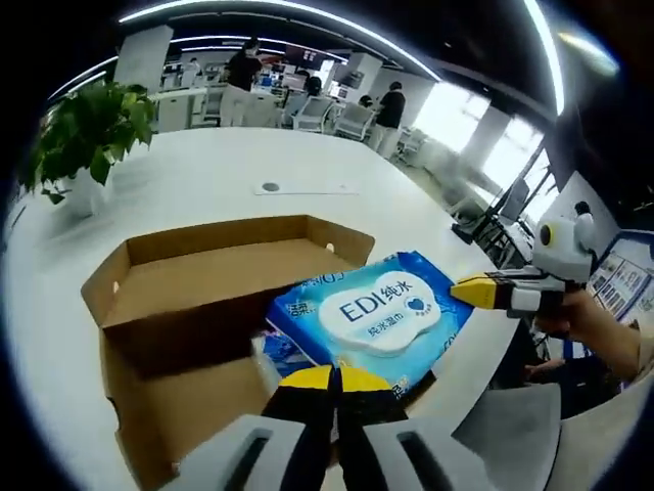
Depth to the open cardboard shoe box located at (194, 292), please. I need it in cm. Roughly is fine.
It's 17 cm away.

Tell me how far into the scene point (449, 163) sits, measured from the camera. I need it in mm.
The camera is 3734 mm from point (449, 163).

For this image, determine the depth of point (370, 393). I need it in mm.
The depth is 79 mm.

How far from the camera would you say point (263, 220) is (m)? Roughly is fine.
0.31 m from the camera.

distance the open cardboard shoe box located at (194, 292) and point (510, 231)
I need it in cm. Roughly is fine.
They're about 110 cm apart.

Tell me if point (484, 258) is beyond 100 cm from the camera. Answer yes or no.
No.

